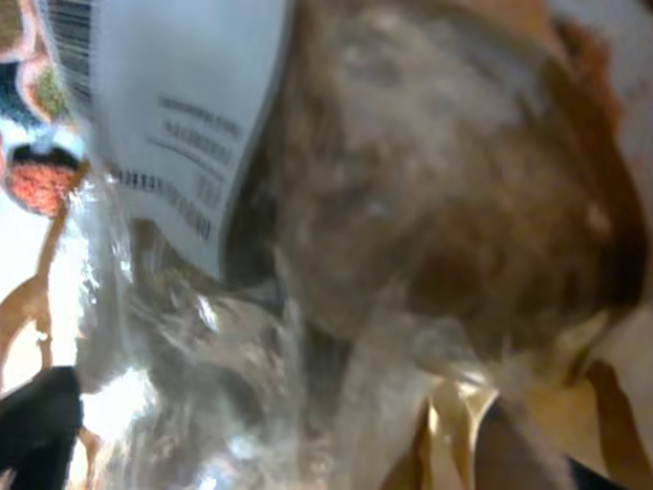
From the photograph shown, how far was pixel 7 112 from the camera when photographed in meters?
0.080

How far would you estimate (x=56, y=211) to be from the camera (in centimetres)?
8.6

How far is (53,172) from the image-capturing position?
8.3 cm

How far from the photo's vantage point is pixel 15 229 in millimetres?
90

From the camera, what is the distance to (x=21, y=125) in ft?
0.263

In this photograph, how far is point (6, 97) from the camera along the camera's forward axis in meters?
0.079

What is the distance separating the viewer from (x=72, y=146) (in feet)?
0.263

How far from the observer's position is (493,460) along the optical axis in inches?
4.22

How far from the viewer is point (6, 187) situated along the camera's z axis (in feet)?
0.282
